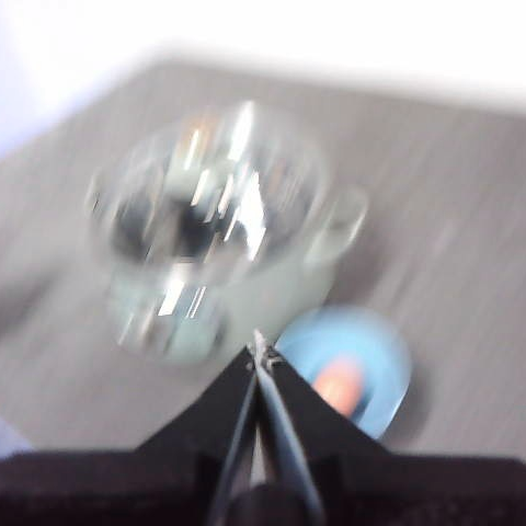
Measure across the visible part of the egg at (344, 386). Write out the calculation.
True size ≈ 4.0 cm
Endpoints: (325, 368), (359, 401)
Apparent size = √((359 - 325)² + (401 - 368)²) = 47 px
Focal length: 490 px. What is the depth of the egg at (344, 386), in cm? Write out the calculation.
Depth = focal length × true size / apparent size = 490 × 4.0 / 47 = 41.7 cm
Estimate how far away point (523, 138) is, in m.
0.705
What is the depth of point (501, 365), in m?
0.466
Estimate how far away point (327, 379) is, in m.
0.438
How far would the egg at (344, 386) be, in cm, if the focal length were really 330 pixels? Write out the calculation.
Depth = focal length × true size / apparent size = 330 × 4.0 / 47 = 28.1 cm
